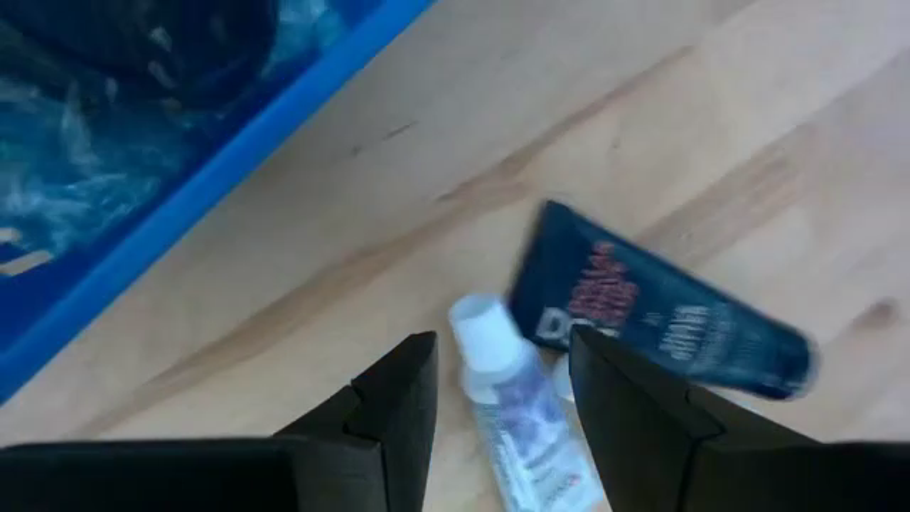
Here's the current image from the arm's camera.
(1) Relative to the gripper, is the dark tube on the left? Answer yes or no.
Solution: no
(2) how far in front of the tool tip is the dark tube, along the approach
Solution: 0.034 m
